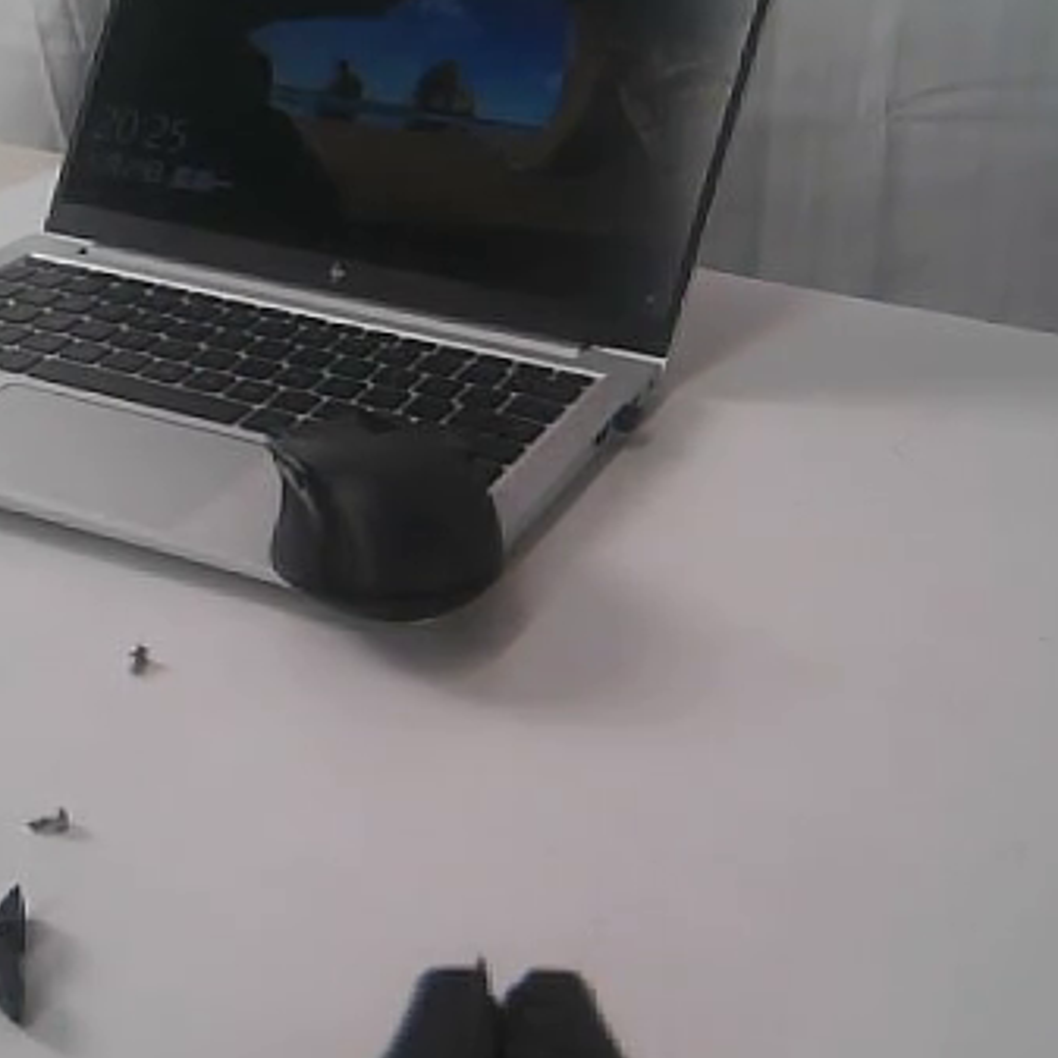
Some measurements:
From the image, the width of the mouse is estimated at 65 mm.
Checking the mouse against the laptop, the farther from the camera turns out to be the laptop.
